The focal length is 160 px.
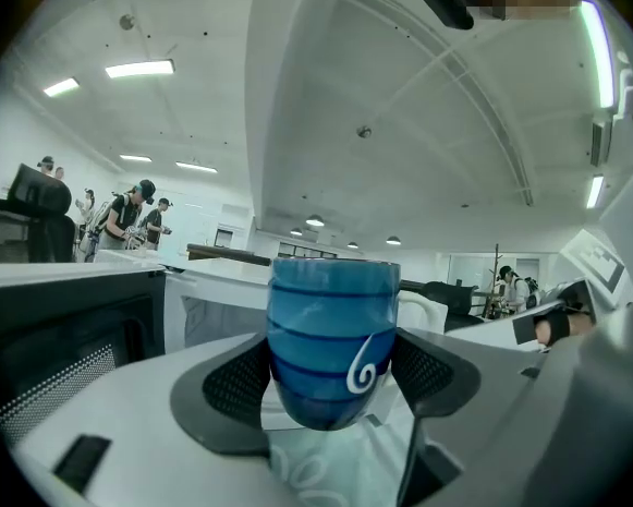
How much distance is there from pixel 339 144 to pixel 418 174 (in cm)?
184.3

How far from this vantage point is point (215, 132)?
284.5 cm

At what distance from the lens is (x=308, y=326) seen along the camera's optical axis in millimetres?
78

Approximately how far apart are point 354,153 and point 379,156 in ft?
1.635

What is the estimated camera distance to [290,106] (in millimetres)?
2055

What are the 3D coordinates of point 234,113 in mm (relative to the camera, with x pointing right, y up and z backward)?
(-1585, 2638, -2416)

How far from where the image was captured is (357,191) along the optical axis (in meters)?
4.127

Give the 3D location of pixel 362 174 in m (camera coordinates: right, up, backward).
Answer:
(1.026, 1.796, -3.456)

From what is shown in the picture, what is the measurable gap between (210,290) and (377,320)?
175 mm

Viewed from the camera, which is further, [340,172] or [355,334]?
[340,172]

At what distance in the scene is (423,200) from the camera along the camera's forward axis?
3.789 meters

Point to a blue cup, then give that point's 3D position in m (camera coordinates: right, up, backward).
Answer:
(332, 337), at (0.008, -0.041, -0.075)

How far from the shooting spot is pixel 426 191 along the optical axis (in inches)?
134.85

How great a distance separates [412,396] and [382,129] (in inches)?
125.52

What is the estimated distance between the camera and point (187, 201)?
3.861m

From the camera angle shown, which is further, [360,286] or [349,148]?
[349,148]

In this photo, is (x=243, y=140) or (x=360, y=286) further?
(x=243, y=140)

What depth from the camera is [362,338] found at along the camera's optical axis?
7.7cm
